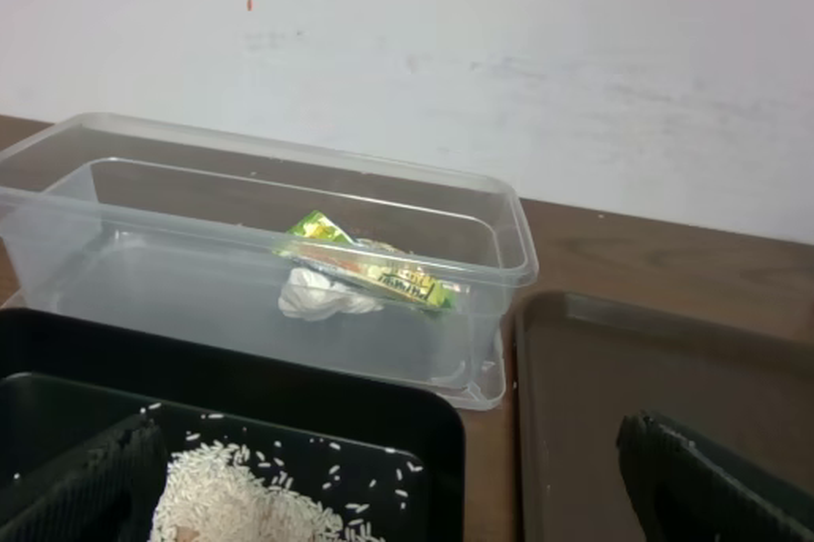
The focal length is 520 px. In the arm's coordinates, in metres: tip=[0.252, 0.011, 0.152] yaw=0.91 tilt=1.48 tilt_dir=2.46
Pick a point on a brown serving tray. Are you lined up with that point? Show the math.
Brown serving tray: pixel (781, 398)
Where the gripper would land if lowered straight down: below the image
Error right in the image ~ 0.312 m
Error up in the image ~ 0.198 m
Image right, in the arm's axes = (cos(yaw), sin(yaw)) = (cos(0.91), sin(0.91)) = (0.614, 0.790)
Image up, in the arm's axes = (-sin(yaw), cos(yaw)) = (-0.790, 0.614)
Move = error right * image right + error up * image up = 0.312 * (0.614, 0.790) + 0.198 * (-0.790, 0.614) = (0.035, 0.368) m
New position = tip + move = (0.252, 0.011) + (0.035, 0.368) = (0.287, 0.379) m
Distance to move = sqrt(0.035**2 + 0.368**2) = 0.370 m
Lined up (within 0.02 m)? 0.370 >= 0.02, so no
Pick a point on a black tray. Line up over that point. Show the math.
Black tray: pixel (29, 378)
Where the gripper would land if lowered straight down: below the image
Error right in the image ~ -0.183 m
Error up in the image ~ 0.149 m
Image right, in the arm's axes = (cos(yaw), sin(yaw)) = (cos(0.91), sin(0.91)) = (0.614, 0.790)
Image up, in the arm's axes = (-sin(yaw), cos(yaw)) = (-0.790, 0.614)
Move = error right * image right + error up * image up = -0.183 * (0.614, 0.790) + 0.149 * (-0.790, 0.614) = (-0.230, -0.053) m
New position = tip + move = (0.252, 0.011) + (-0.230, -0.053) = (0.022, -0.042) m
Distance to move = sqrt((-0.230)**2 + (-0.053)**2) = 0.236 m
Lined up to begin with (within 0.02 m)? 0.236 >= 0.02, so no
